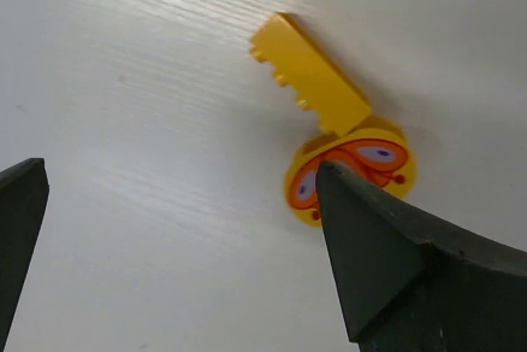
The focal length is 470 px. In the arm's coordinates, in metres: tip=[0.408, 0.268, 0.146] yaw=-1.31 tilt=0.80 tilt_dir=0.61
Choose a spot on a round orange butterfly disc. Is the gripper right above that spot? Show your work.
Round orange butterfly disc: at (369, 157)
Spot straight below the gripper: (262, 119)
Offset right in the picture ≈ 0.057 m
Offset up in the picture ≈ -0.011 m
Picture right, in the arm's axes = (cos(yaw), sin(yaw)) = (cos(-1.31), sin(-1.31)) = (0.258, -0.966)
Picture up, in the arm's axes = (-sin(yaw), cos(yaw)) = (0.966, 0.258)
Move = offset right × picture right + offset up × picture up = 0.057 × (0.258, -0.966) + (-0.011) × (0.966, 0.258) = (0.004, -0.058) m
New position = tip + move = (0.408, 0.268) + (0.004, -0.058) = (0.412, 0.210) m
Length of the move = √(0.004² + (-0.058)²) = 0.058 m
Lined up (within 0.02 m)? 0.058 ≥ 0.02, so no
